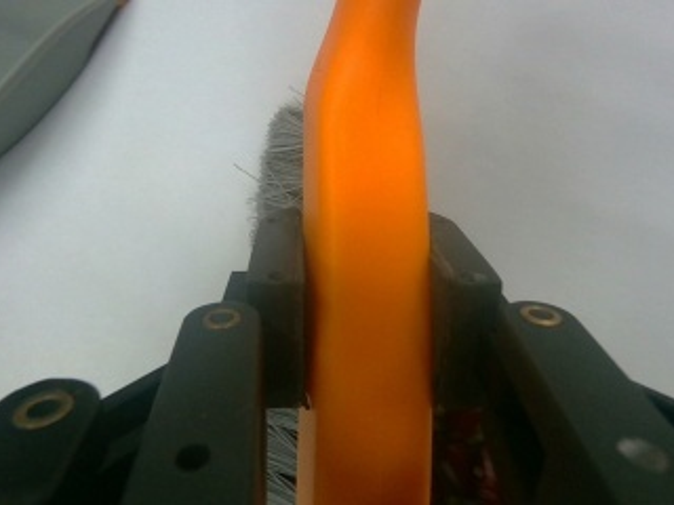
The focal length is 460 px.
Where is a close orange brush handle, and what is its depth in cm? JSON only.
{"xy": [367, 261], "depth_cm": 7.7}
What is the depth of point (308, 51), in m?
0.155
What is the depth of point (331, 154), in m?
0.075
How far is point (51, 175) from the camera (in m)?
0.176
